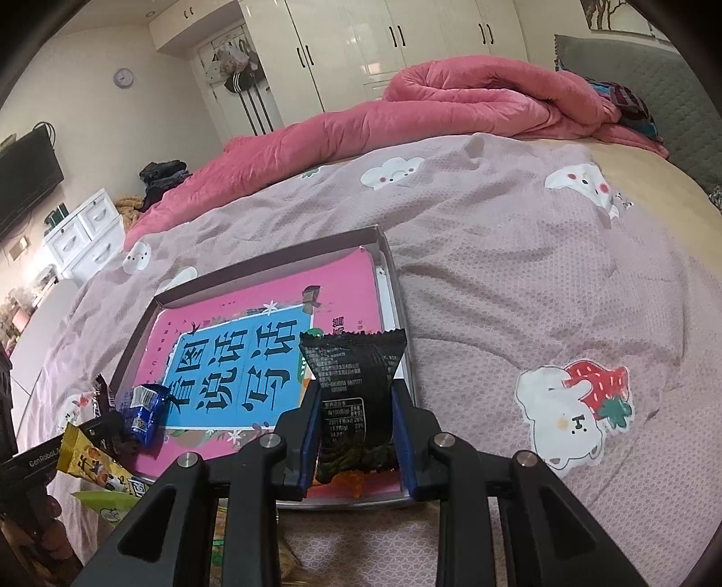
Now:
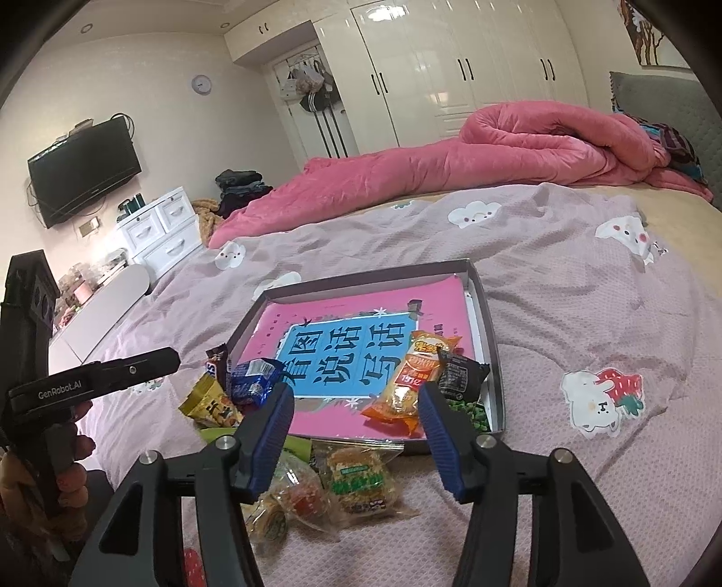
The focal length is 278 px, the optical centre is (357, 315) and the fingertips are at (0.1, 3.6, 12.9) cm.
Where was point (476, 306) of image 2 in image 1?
[389, 287]
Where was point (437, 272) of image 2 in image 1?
[339, 246]
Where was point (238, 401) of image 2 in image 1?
[126, 440]
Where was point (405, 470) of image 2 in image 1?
[301, 529]
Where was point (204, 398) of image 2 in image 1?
[74, 451]
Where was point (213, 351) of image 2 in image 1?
[96, 382]
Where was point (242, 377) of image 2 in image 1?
[128, 409]
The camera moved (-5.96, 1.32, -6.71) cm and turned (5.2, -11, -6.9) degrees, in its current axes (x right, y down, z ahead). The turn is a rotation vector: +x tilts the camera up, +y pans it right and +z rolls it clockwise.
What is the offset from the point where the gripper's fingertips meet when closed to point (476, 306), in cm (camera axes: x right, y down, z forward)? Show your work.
Same point in image 1: (389, 287)
Lens distortion: too large to triangulate
Depth by eye ≈ 28.0 cm
Right of the camera ≈ 12.7 cm
Down from the camera ≈ -1.0 cm
From the fingertips = (right, down, depth) - fingertips = (12.7, -1.0, 28.0) - (0.1, 3.6, 12.9) = (12.6, -4.6, 15.1) cm
If I closed now, would that point be between the fingertips? no
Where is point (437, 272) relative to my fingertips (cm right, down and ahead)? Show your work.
Same point in image 1: (339, 246)
Lens distortion: too large to triangulate
Depth by eye ≈ 33.4 cm
Right of the camera ≈ 9.9 cm
Down from the camera ≈ -5.4 cm
From the fingertips = (right, down, depth) - fingertips = (9.9, -5.4, 33.4) - (0.1, 3.6, 12.9) = (9.8, -9.0, 20.5) cm
If I closed now, would that point be between the fingertips? no
